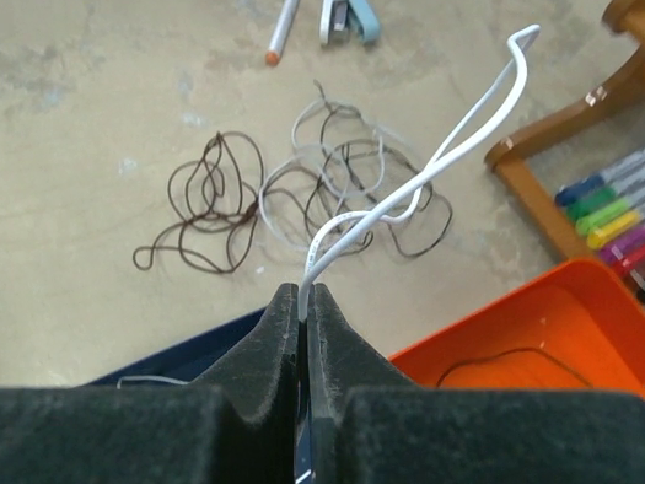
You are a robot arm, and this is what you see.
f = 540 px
Relative to the camera, pixel (582, 294) sits at a depth of 0.394 meters.
Going straight from pixel (582, 294) to pixel (192, 89) covers 0.369 meters.
Comparing pixel (134, 302) with pixel (343, 134), the object at greater depth is pixel (343, 134).
Judging by eye, pixel (192, 89) is 0.485 meters from the camera.
